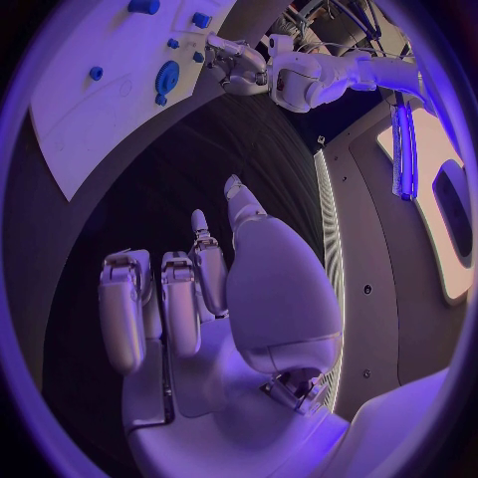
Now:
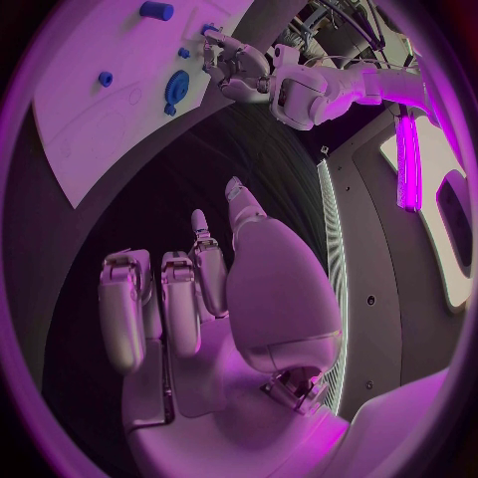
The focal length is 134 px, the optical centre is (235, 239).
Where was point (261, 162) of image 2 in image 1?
[256, 152]
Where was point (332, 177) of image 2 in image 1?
[329, 168]
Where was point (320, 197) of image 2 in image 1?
[316, 188]
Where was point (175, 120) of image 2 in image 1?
[167, 111]
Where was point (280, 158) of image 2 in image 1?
[276, 148]
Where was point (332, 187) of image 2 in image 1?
[329, 179]
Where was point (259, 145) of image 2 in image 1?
[254, 135]
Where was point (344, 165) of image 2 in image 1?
[340, 155]
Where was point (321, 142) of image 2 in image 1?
[317, 132]
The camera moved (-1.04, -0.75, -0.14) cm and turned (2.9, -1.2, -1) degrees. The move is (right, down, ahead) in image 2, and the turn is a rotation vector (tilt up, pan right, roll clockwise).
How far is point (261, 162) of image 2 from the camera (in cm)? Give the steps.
Match in image 1: (256, 152)
Lens distortion: too large to triangulate
Estimated depth: about 116.7 cm
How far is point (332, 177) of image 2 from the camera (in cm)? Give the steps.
Match in image 1: (329, 168)
Lens distortion: too large to triangulate
Estimated depth: about 205.6 cm
